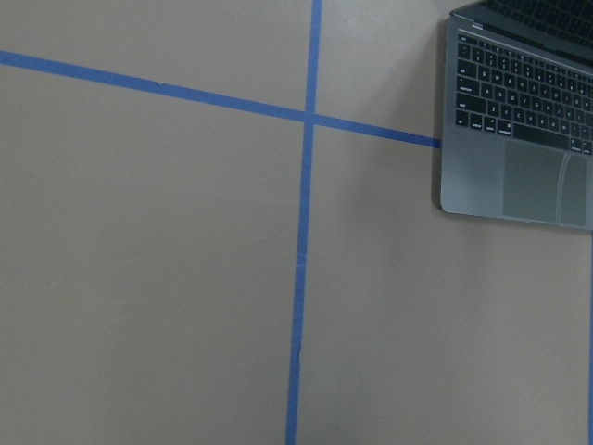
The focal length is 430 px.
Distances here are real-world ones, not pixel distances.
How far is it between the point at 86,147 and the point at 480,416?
459 millimetres

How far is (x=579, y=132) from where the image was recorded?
52.8 cm

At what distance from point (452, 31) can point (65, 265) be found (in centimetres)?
43.5

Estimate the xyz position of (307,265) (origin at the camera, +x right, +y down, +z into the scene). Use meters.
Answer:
(0.010, 0.037, 0.390)

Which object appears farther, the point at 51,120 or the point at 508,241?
the point at 508,241

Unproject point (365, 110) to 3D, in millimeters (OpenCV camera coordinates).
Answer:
(67, -111, 420)

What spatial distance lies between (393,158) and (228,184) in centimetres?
17.0

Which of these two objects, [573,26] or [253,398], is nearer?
[253,398]

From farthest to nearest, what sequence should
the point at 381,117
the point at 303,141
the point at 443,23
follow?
the point at 443,23 → the point at 381,117 → the point at 303,141

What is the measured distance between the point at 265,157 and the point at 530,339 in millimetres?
365

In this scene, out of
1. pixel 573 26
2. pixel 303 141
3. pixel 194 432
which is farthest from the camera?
pixel 573 26

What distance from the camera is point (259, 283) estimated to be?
14.67 inches

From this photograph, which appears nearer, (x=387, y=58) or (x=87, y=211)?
(x=87, y=211)

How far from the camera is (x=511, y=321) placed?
1.569 feet

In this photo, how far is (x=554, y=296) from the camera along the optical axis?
1.655 ft

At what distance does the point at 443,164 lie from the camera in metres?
0.45

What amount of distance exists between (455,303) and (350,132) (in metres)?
0.21

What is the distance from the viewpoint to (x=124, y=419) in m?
0.33

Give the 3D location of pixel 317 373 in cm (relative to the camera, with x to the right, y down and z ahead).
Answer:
(1.9, 13.4, 38.8)

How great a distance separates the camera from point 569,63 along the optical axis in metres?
0.53

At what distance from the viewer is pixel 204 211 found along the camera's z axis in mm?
358

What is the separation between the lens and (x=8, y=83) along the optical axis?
0.31 m

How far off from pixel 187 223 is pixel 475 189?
0.30 m
